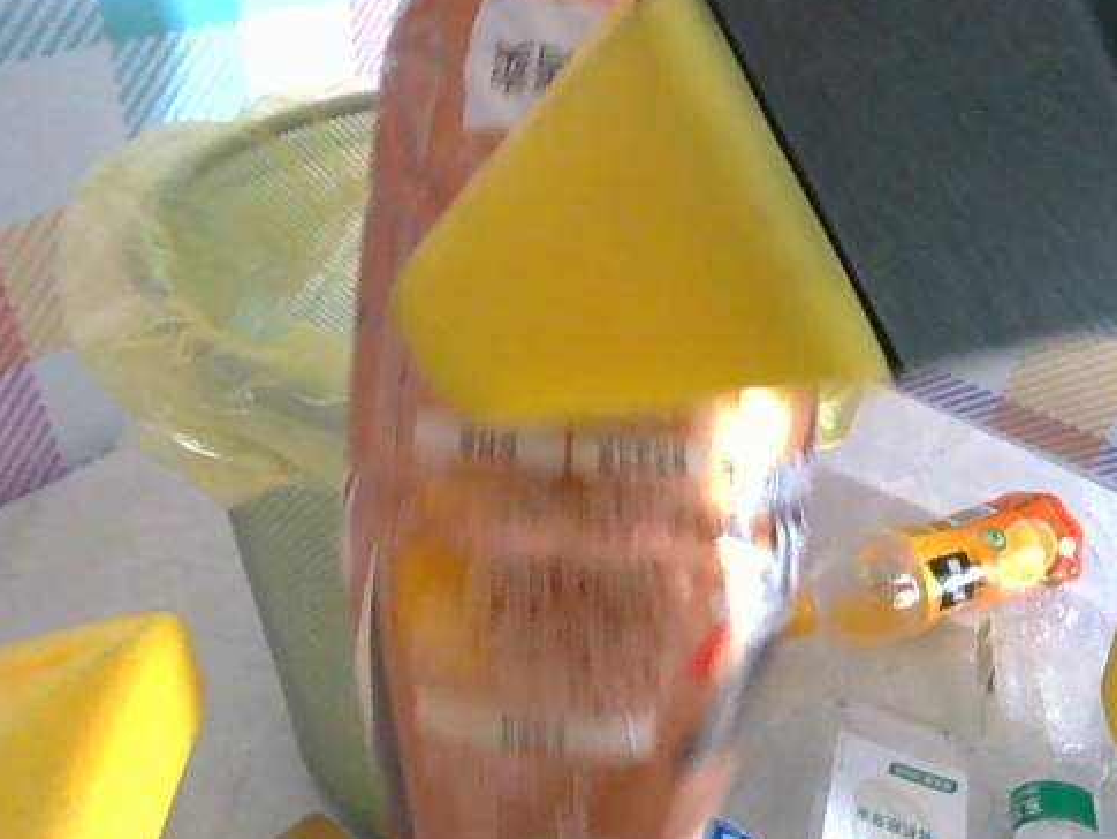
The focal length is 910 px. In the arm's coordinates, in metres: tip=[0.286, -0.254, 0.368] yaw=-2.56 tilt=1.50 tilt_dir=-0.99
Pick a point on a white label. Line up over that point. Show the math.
White label: at (894, 810)
Going straight down, the gripper lands at: (651, 661)
Offset right in the picture ≈ 0.138 m
Offset up in the picture ≈ 0.168 m (measured in the arm's xy plane; from this camera angle, the point appears below the landing spot)
Picture right, in the arm's axes = (cos(yaw), sin(yaw)) = (cos(-2.56), sin(-2.56)) = (-0.836, -0.549)
Picture up, in the arm's axes = (-sin(yaw), cos(yaw)) = (0.549, -0.836)
Move = offset right × picture right + offset up × picture up = 0.138 × (-0.836, -0.549) + 0.168 × (0.549, -0.836) = (-0.023, -0.216) m
New position = tip + move = (0.286, -0.254) + (-0.023, -0.216) = (0.263, -0.470) m
Length of the move = √((-0.023)² + (-0.216)²) = 0.217 m
Lined up already (within 0.02 m)? 0.217 ≥ 0.02, so no
